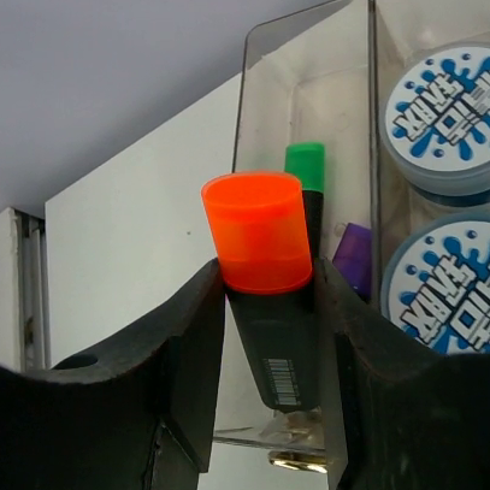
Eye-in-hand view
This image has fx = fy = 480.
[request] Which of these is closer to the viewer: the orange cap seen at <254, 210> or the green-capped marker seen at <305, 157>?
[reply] orange cap
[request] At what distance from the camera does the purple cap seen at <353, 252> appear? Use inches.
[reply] 9.8
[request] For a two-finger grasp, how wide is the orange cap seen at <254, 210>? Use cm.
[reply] 2.4
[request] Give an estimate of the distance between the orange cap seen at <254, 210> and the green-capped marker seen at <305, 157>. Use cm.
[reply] 17.0
